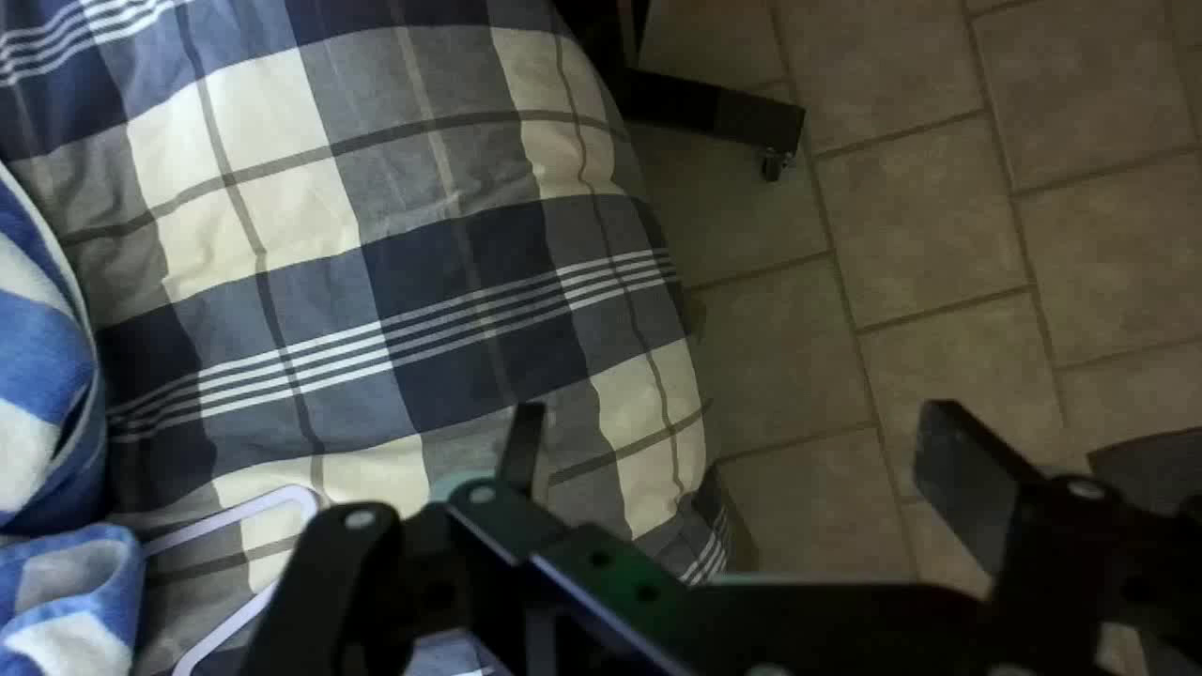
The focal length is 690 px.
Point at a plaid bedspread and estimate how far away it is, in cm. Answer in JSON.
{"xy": [331, 181], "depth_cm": 52.7}
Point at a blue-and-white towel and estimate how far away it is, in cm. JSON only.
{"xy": [69, 560], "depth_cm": 50.0}
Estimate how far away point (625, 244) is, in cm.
64.2
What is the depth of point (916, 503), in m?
1.218
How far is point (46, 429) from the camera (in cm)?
46.1
